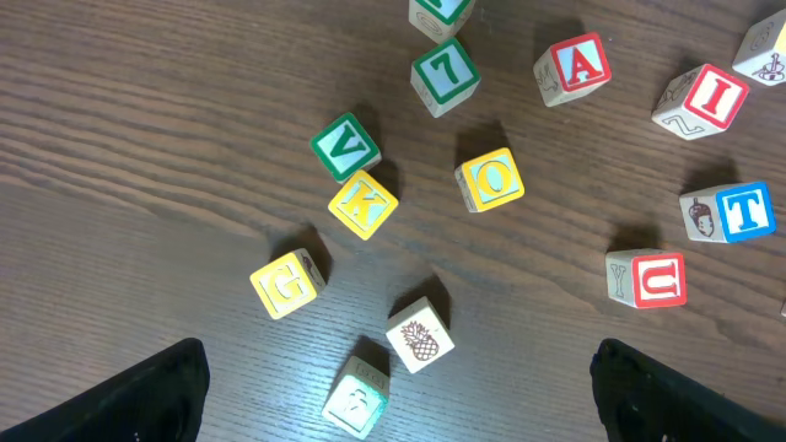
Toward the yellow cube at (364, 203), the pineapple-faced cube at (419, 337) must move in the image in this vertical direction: up.
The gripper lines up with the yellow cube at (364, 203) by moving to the left.
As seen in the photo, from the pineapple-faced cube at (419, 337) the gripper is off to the left.
